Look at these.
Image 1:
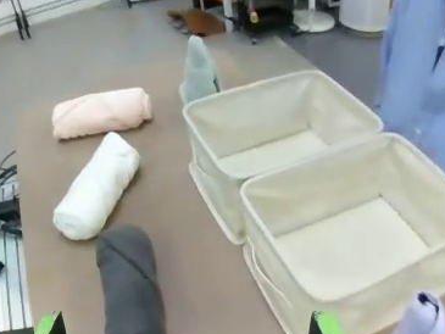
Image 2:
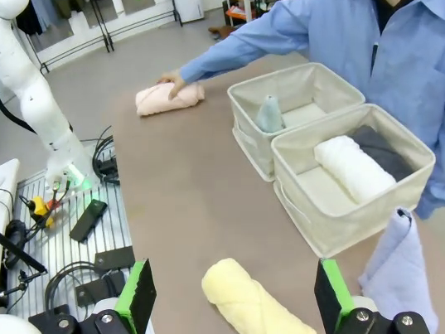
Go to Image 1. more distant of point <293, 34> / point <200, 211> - Point <293, 34>
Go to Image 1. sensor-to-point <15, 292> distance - 817 mm
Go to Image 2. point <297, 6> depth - 703 mm
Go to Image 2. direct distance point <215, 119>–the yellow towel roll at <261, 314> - 593 mm
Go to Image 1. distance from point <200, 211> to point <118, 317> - 271 mm
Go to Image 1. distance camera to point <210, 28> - 3413 mm
